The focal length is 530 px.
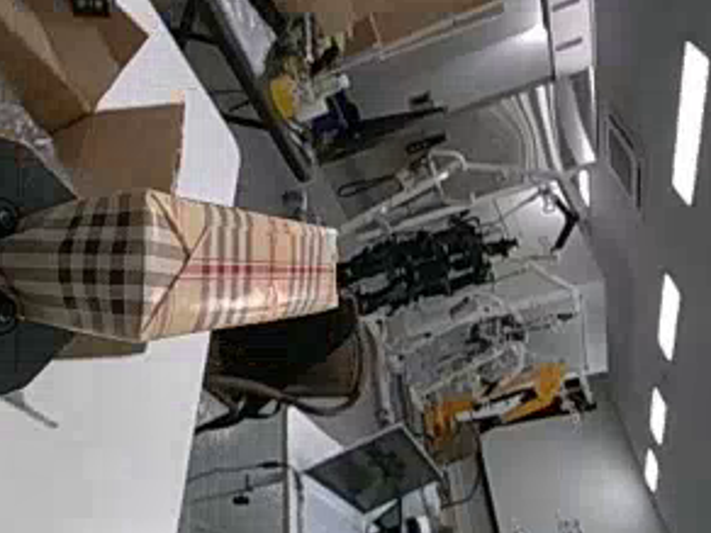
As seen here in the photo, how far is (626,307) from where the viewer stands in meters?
6.700

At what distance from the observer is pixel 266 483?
3.676ft

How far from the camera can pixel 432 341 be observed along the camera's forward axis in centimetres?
508.3

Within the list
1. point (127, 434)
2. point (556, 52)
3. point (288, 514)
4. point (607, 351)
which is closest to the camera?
point (127, 434)

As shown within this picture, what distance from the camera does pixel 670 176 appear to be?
14.402 ft

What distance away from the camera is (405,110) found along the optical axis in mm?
5678

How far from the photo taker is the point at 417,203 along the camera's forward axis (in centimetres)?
428.0

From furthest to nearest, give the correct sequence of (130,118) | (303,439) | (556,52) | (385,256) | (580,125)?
(580,125), (556,52), (385,256), (303,439), (130,118)

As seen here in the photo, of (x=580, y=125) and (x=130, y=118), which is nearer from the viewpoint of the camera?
(x=130, y=118)

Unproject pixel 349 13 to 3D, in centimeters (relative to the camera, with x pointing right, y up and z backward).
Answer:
(-2.5, 88.5, -183.9)

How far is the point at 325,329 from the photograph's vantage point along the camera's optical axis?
4.617ft

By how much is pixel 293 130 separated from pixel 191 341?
3.571 ft

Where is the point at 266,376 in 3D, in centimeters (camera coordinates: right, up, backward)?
(-24.5, -29.9, -142.7)

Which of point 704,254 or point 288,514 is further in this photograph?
point 704,254

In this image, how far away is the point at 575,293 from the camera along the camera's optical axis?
4.376 meters

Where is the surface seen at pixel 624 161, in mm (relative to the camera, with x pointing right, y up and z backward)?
(2480, 975, -5142)

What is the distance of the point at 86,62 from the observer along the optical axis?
1.283 feet

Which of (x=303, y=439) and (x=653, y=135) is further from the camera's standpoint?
(x=653, y=135)

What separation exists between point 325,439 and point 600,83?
506.6 cm

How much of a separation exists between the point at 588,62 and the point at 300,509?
14.888 ft

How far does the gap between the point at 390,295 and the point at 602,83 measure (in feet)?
10.933

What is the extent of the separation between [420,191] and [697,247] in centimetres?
229.3

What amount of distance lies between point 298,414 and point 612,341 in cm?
775.2
